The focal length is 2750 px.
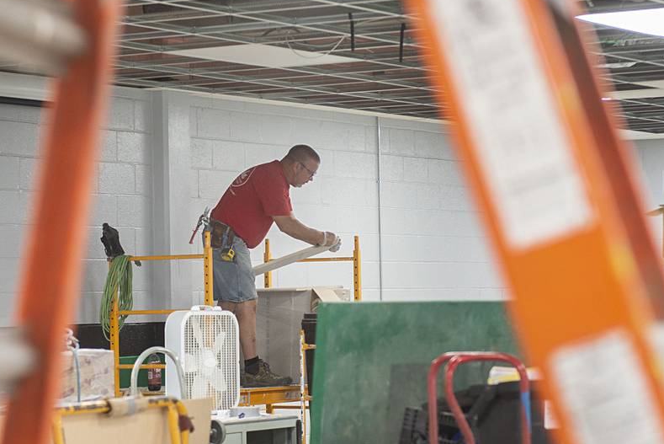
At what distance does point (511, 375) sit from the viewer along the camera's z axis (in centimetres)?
757

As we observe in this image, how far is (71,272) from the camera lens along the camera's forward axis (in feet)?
7.14

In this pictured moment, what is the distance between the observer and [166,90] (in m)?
22.4

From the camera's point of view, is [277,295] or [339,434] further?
[277,295]

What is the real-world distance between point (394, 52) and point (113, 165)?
2.65 metres

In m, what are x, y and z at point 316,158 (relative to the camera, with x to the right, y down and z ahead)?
(-0.11, -0.46, 20.14)

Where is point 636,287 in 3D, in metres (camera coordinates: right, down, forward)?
(0.17, 0.04, 1.55)

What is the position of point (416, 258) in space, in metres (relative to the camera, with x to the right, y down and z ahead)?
(0.84, 0.36, 27.37)

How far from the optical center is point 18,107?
20.5m

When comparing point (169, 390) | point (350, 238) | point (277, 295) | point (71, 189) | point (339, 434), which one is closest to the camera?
point (71, 189)

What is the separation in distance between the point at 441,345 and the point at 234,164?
15670 mm

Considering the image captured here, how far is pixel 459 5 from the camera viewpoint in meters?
1.62

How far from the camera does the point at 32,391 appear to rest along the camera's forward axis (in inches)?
83.5

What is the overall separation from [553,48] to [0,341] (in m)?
0.63

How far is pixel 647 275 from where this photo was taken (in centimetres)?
162

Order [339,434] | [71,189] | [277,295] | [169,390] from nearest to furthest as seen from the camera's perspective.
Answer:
[71,189] → [339,434] → [169,390] → [277,295]

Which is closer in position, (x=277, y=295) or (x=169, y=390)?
(x=169, y=390)

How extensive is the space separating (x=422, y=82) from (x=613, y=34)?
395cm

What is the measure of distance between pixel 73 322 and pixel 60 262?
18.9 metres

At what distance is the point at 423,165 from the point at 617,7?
10317mm

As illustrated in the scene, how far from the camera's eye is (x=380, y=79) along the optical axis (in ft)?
74.6

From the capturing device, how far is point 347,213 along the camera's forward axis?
25694 millimetres

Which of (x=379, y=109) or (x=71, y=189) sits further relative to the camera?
(x=379, y=109)
